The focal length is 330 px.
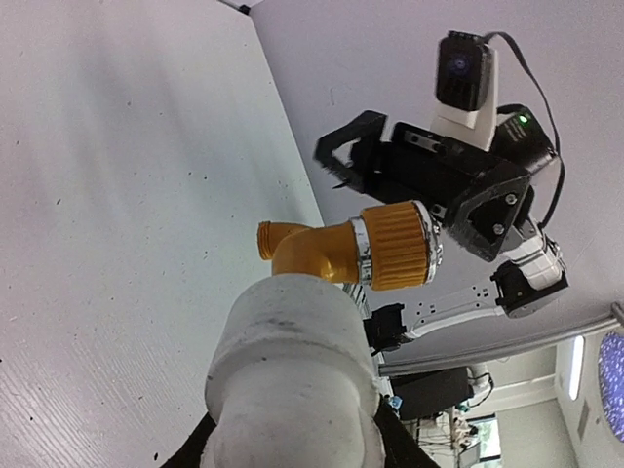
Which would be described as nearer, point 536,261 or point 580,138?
point 536,261

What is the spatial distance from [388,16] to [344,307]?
2.455 feet

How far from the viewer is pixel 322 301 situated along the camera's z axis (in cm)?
9.2

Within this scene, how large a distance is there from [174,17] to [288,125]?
37.0cm

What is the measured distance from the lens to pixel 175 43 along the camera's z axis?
0.407m

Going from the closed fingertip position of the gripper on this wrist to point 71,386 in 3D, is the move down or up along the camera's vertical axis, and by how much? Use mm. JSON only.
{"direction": "down", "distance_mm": 71}

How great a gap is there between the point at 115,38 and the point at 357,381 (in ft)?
1.373

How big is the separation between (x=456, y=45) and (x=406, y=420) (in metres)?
0.230

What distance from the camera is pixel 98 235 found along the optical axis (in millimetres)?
257

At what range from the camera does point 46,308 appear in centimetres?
19.4

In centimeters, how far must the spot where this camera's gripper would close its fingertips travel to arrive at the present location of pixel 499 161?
18.9

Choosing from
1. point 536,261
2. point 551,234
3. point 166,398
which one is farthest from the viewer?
point 551,234

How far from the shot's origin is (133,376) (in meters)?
0.249

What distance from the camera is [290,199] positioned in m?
0.649

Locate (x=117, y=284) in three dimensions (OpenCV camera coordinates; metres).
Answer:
(-0.167, 0.050, 0.263)

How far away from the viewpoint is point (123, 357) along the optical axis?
0.247 meters

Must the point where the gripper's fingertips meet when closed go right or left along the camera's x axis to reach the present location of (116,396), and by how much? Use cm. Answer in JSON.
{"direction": "left", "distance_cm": 16.0}

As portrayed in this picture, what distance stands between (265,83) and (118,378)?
0.631 metres

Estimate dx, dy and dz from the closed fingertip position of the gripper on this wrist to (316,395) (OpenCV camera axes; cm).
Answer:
(0.2, -1.6, -2.8)

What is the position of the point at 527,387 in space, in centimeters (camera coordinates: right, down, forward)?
(360.8, 256.9, 407.7)

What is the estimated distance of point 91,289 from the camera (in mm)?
237

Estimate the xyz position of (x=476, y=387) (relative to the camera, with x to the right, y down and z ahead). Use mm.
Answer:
(1126, 1042, 1797)

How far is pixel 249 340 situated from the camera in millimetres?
79

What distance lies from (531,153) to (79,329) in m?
0.410

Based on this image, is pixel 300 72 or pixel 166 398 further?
pixel 300 72

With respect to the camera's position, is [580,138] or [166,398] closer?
[166,398]

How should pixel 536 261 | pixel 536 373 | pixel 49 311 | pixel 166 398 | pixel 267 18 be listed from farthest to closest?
pixel 536 373 → pixel 267 18 → pixel 536 261 → pixel 166 398 → pixel 49 311
